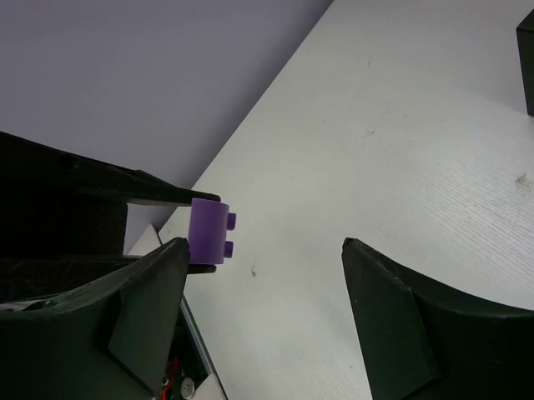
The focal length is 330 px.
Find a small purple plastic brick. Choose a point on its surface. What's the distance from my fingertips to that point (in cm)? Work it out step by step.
Where the fingertips would meet: at (264, 244), depth ≈ 14.9 cm
Small purple plastic brick: at (212, 220), depth ≈ 16.3 cm
Forward = object depth − fingertip depth = 16.3 − 14.9 = 1.4 cm
Right of the fingertips ≈ -2.6 cm
Down from the fingertips ≈ -1.0 cm
Total distance = √(forward² + right² + down²) = √(1.4² + (-2.6)² + (-1.0)²) = 3.1 cm
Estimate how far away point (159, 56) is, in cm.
59.3
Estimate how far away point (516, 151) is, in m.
0.343
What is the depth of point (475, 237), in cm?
33.7
